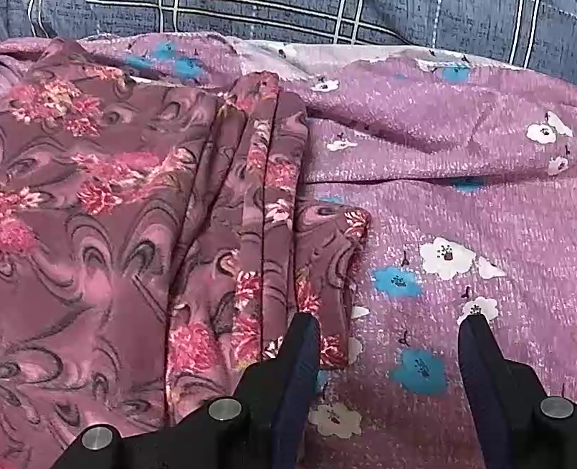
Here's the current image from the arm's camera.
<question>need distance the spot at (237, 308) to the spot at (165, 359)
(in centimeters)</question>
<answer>approximately 3.3 cm</answer>
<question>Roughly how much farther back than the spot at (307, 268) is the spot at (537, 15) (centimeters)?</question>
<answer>approximately 10.6 cm</answer>
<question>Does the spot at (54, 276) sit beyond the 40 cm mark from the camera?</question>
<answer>no</answer>
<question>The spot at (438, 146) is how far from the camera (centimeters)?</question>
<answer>approximately 27.2 cm</answer>
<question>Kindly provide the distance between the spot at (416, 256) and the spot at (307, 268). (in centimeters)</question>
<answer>approximately 5.9 cm</answer>
